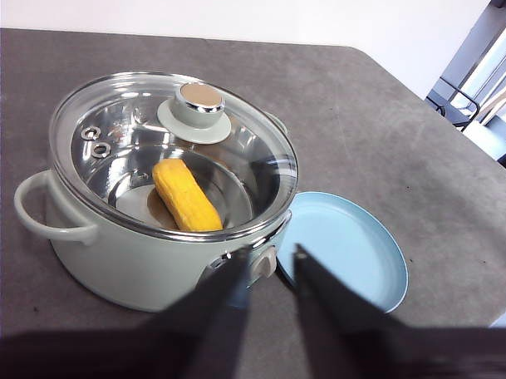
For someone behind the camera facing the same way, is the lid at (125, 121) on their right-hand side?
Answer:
no
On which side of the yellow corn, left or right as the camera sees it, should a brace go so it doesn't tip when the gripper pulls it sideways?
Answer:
right
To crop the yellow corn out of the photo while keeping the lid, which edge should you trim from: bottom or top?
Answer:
bottom
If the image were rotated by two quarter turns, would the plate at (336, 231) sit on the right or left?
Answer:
left
